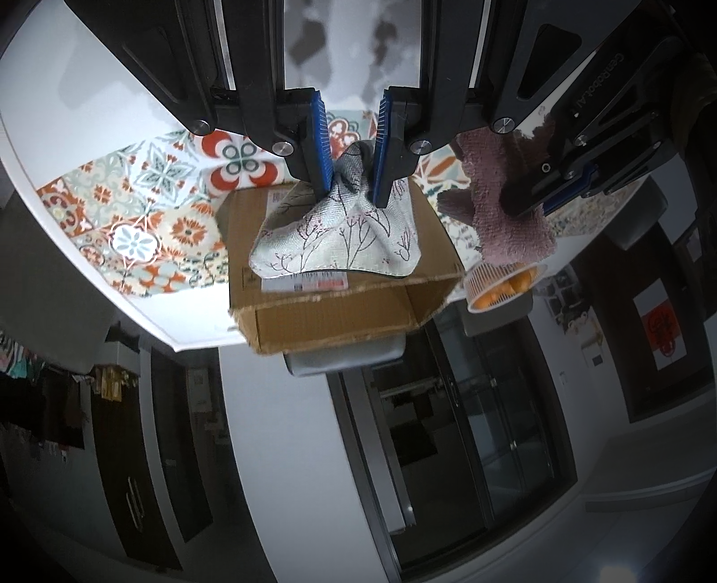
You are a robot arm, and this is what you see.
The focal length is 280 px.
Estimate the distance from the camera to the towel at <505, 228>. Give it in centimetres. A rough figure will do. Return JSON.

{"estimate_cm": 14}

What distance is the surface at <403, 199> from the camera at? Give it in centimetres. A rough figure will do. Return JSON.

{"estimate_cm": 12}

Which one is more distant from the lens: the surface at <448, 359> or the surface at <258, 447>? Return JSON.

{"estimate": "surface at <448, 359>"}

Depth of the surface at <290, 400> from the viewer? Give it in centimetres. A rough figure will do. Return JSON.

{"estimate_cm": 133}

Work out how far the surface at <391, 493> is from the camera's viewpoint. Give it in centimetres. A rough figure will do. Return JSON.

{"estimate_cm": 127}

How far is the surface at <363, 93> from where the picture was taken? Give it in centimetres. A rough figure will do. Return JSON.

{"estimate_cm": 23}

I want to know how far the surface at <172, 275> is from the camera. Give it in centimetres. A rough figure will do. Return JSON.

{"estimate_cm": 37}

